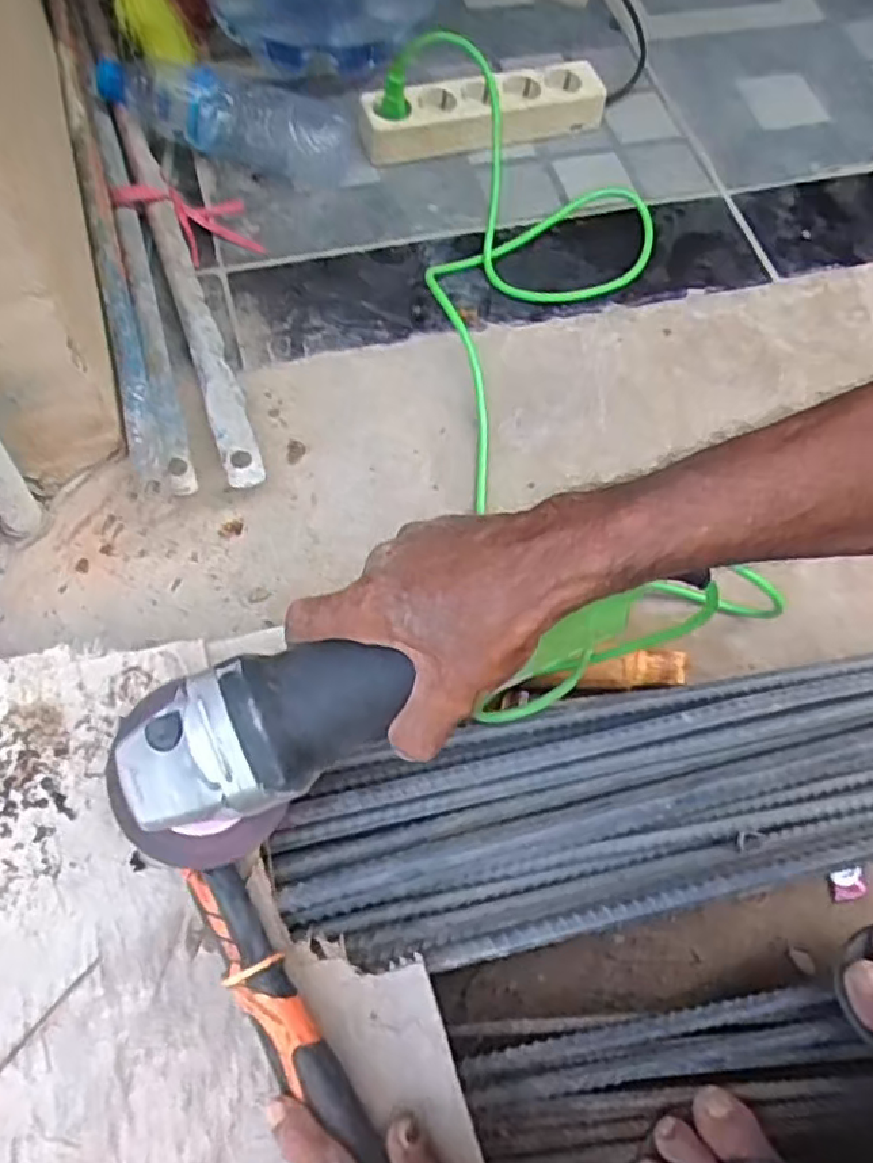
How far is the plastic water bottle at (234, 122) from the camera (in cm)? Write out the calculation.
Edges: (94, 83), (370, 168)
Actual size ~ 25.8 cm
Apparent size = sqrt((370 - 94)**2 + (168 - 83)**2) = 289 px
Focal length ~ 830 px
Distance from the camera = focal length * actual size / apparent size = 830 * 25.8 / 289 = 74.1 cm
